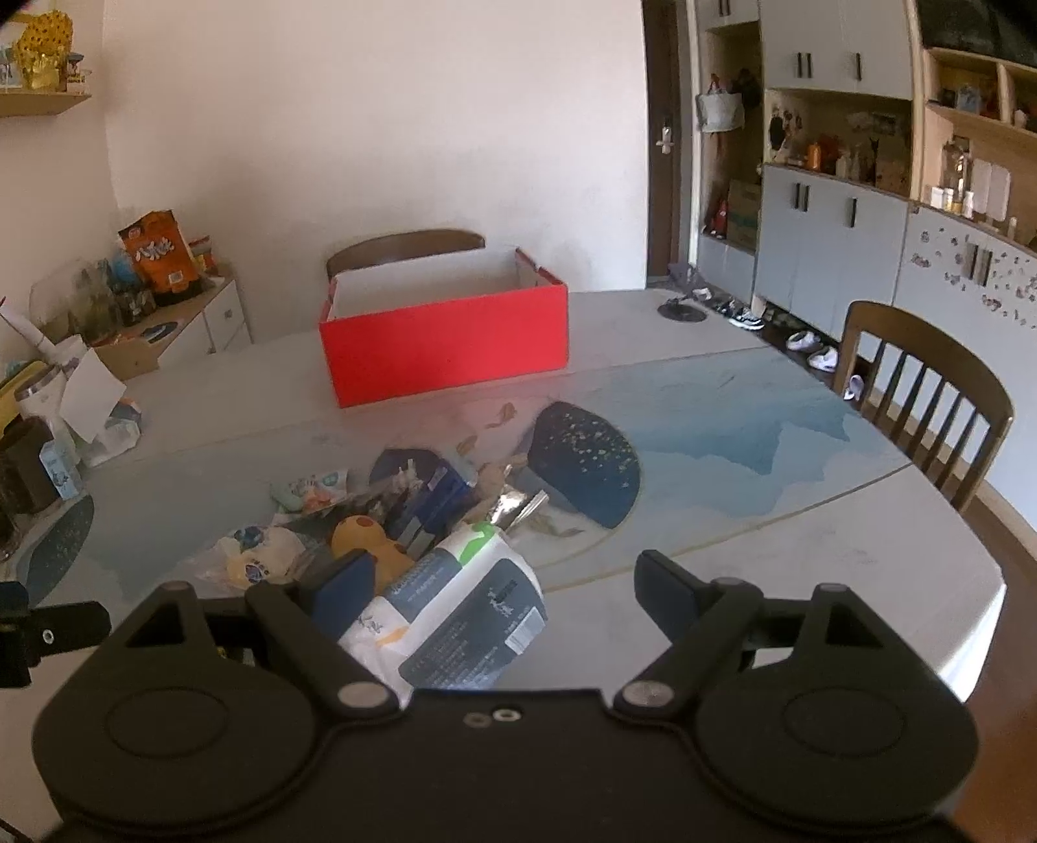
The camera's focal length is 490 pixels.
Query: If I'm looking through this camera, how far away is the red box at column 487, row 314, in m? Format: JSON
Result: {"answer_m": 0.517}
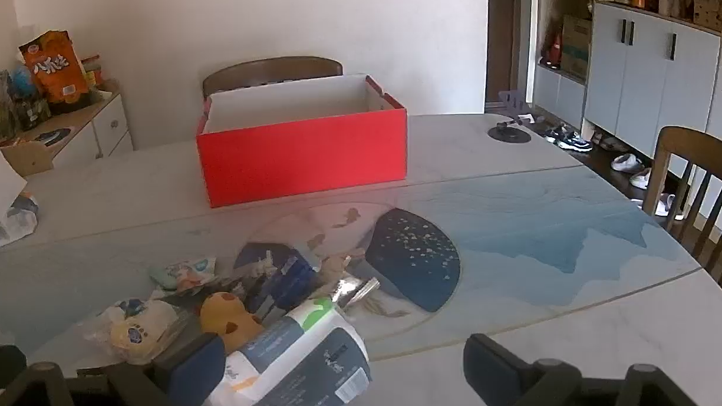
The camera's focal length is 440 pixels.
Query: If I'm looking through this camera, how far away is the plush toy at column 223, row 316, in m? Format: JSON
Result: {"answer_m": 0.338}
